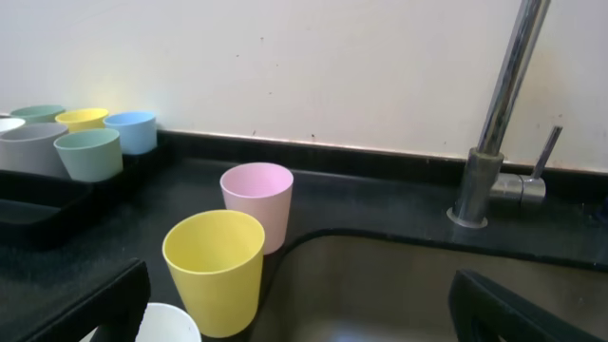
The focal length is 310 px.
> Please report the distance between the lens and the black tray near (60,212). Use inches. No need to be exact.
13in
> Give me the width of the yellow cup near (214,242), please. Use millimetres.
66mm
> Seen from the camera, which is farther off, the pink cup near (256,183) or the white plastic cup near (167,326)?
the pink cup
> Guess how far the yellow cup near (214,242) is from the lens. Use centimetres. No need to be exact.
27cm
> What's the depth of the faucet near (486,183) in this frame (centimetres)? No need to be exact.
35cm
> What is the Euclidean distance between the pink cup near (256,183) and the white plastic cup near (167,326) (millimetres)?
193mm
